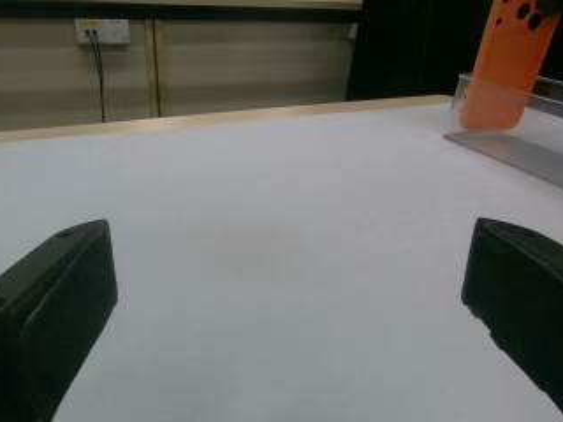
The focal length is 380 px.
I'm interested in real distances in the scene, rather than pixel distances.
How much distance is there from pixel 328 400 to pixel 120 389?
0.092 metres

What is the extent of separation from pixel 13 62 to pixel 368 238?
4.524ft

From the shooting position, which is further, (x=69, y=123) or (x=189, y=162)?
(x=69, y=123)

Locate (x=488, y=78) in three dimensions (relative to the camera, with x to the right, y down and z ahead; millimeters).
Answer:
(233, -151, 451)

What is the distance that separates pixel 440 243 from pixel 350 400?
15.2cm

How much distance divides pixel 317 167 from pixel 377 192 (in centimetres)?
6.3

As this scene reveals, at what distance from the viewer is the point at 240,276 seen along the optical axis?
0.232 metres

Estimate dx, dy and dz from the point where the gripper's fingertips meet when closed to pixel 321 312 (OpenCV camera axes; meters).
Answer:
(0.021, 0.049, 0.100)

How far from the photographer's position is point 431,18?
1.339 metres

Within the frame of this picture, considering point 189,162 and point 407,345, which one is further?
point 189,162

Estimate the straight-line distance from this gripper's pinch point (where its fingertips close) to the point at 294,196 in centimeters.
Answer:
21.0

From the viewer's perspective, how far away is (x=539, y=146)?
1.293 feet

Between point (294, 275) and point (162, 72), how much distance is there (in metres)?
1.423

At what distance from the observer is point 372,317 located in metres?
0.215

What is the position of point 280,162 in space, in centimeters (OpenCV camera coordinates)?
(-0.2, -4.7, 37.6)

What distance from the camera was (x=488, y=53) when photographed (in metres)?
0.438

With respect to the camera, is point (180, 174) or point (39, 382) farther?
point (180, 174)

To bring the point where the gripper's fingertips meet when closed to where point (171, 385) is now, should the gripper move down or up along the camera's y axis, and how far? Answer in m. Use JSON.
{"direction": "down", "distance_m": 0.071}

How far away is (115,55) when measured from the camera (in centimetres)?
131.9

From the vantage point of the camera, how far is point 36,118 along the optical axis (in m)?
1.273

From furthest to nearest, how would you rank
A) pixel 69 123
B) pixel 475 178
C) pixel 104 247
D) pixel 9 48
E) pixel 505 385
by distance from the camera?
pixel 69 123 > pixel 9 48 > pixel 475 178 > pixel 505 385 > pixel 104 247

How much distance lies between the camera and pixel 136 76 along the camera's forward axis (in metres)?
1.396

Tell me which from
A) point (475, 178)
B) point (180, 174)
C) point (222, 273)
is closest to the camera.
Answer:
point (222, 273)

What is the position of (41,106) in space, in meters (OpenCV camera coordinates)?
(-0.839, -0.366, 1.263)

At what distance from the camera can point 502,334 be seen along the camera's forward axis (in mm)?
88

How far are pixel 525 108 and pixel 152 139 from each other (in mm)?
376

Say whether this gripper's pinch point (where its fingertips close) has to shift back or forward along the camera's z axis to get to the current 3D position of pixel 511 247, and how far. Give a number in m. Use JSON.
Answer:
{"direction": "back", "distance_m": 0.029}
